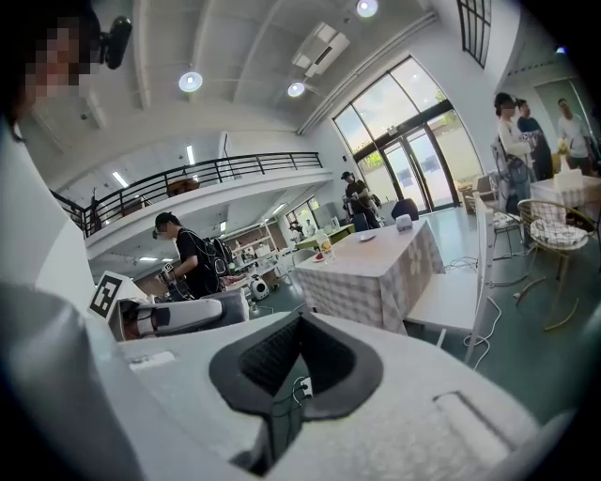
viewer distance to the checked cloth seen at column 377, row 263: 0.53 meters
depth of the spot at column 284, row 117: 4.49 meters
distance from camera to the spot at column 180, row 211: 2.57 meters
